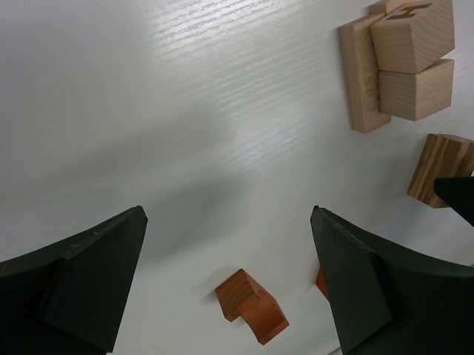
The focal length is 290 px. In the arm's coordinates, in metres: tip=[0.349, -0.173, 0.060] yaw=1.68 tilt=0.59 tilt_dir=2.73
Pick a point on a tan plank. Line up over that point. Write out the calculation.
Tan plank: at (361, 68)
Where the gripper would land: (204, 178)
Offset right in the image ≈ 0.103 m
Offset up in the image ≈ 0.069 m
Image right, in the arm's axes = (cos(yaw), sin(yaw)) = (cos(1.68), sin(1.68)) = (-0.109, 0.994)
Image up, in the arm's axes = (-sin(yaw), cos(yaw)) = (-0.994, -0.109)
Move = offset right × image right + offset up × image up = 0.103 × (-0.109, 0.994) + 0.069 × (-0.994, -0.109) = (-0.080, 0.095) m
Goal = tip + move = (0.349, -0.173) + (-0.080, 0.095) = (0.269, -0.078) m
Length of the move = √((-0.080)² + 0.095²) = 0.124 m
Lined up already (within 0.02 m)? 0.124 ≥ 0.02, so no
